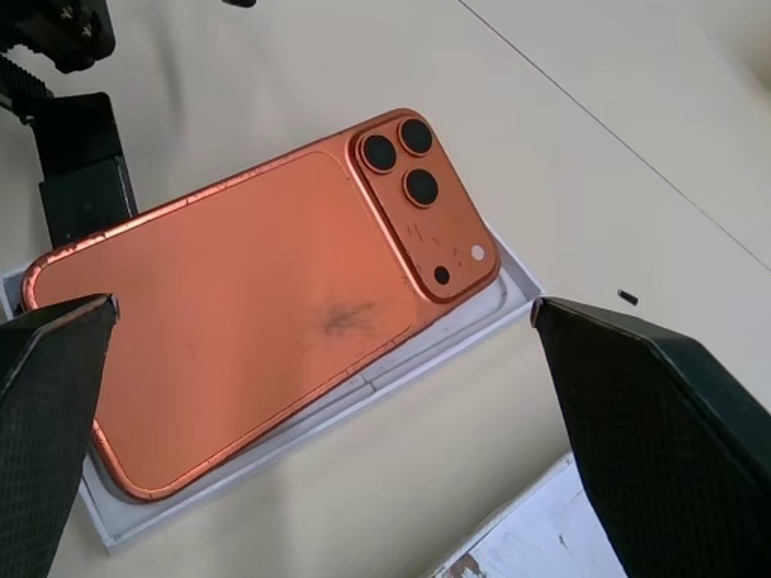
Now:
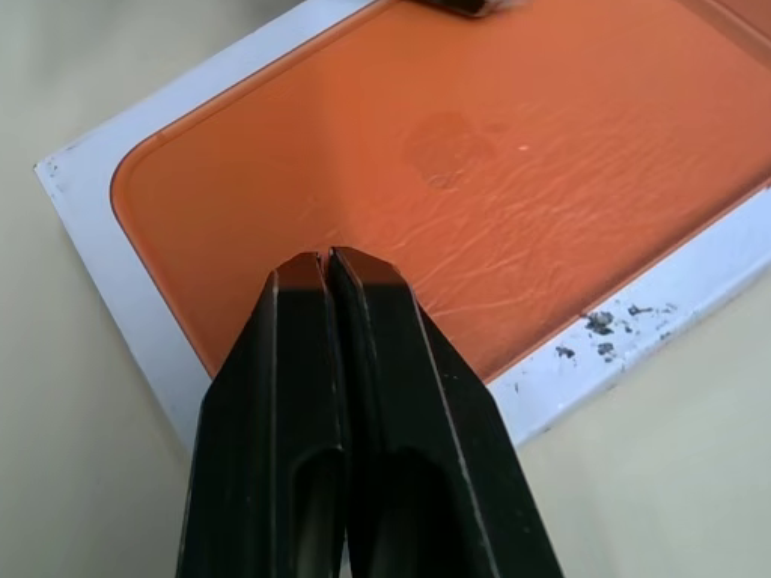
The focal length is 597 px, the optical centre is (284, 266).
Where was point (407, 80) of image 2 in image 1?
[256, 281]
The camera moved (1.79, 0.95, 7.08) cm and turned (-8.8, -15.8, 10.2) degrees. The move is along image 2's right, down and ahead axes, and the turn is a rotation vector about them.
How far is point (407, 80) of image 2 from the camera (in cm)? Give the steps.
Match in image 1: (256, 281)
Lens distortion: small
With the camera's turn undone = (256, 281) rotated by (8.8, 15.8, -10.2) degrees = (418, 178)
Shift in y = 178 - 80 = 98 px
Pixels from centre = 178 - 266 = -88 px
Depth = (focal length · move down - pixels from centre · move ahead) / shift = (597 · 0.95 - (-88) · 7.08) / 98 = (567.15 - (-623.04)) / 98 = 1190.19 / 98 = 12.1 cm
